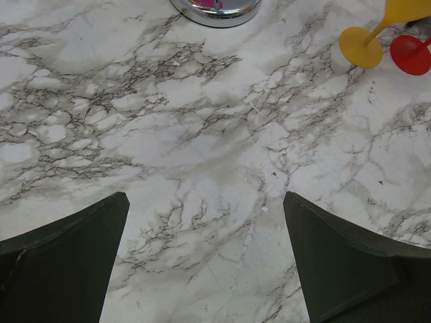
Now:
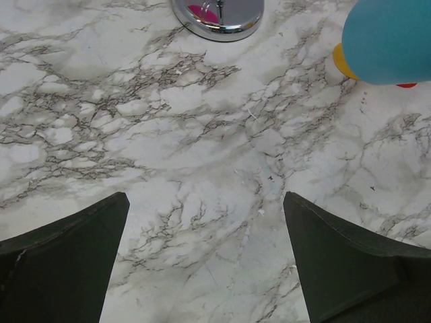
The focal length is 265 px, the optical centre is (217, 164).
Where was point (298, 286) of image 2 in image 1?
[301, 286]
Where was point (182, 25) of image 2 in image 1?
[179, 13]
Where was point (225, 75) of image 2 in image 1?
[225, 65]
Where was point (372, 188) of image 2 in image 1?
[380, 182]
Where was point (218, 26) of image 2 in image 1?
[215, 11]
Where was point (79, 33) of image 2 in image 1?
[70, 23]
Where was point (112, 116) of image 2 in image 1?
[107, 112]
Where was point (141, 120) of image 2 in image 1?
[137, 115]
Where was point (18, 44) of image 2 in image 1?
[6, 36]
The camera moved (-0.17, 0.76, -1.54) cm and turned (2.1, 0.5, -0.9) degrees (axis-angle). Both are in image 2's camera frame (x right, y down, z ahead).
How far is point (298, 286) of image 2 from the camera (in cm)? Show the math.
Match in image 1: (301, 286)
Lens distortion: small
Without the rotation = (301, 286) rotated by (-2.1, -0.5, 0.9) degrees = (298, 299)
Parallax in y = 299 - 286 = 13 px
Pixels from centre = 299 - 164 = 135 px
Depth = (focal length * move down - pixels from centre * move ahead) / parallax = (265 * 0.76 - 135 * (-1.54)) / 13 = (201.4 - (-207.9)) / 13 = 409.3 / 13 = 31.5 cm
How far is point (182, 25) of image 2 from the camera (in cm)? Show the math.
Match in image 1: (179, 13)
Lens distortion: small
Without the rotation = (179, 13) rotated by (-2.1, -0.5, 0.9) degrees = (180, 25)
Parallax in x = 180 - 182 = -2 px, too small to triangulate
Estimated depth ≈ 39.7 cm
